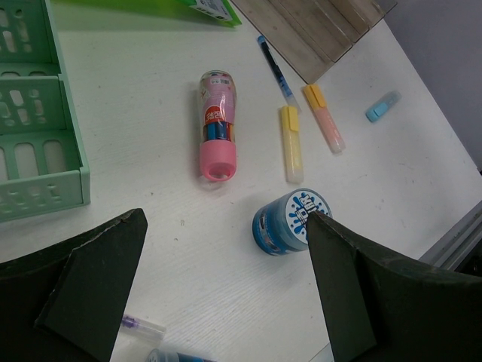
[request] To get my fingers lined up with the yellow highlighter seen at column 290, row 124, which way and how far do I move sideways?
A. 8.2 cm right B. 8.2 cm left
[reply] A
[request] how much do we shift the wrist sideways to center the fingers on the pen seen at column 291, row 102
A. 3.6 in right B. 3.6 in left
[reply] A
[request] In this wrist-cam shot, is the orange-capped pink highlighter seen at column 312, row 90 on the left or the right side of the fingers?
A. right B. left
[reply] A
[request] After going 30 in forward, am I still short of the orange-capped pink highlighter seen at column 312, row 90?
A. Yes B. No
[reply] B
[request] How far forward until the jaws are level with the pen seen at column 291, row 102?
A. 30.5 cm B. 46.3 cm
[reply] A
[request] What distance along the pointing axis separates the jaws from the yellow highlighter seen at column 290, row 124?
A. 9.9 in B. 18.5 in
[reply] A
